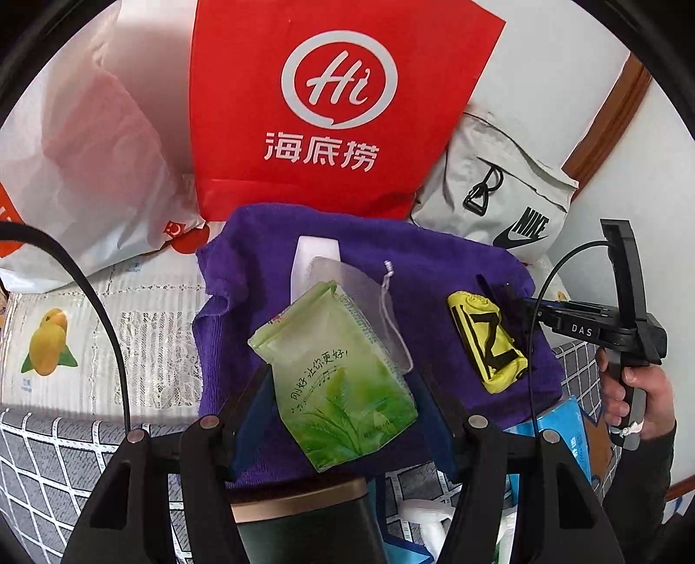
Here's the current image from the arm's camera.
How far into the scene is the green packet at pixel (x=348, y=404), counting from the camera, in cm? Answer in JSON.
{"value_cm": 10.1}

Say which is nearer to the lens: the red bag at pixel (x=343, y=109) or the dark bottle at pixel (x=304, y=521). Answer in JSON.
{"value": "dark bottle"}

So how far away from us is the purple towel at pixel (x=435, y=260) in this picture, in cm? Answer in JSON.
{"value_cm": 28.4}

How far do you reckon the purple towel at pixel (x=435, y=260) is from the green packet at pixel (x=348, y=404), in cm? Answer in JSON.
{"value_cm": 22.6}

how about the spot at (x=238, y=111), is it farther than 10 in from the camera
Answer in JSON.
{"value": false}

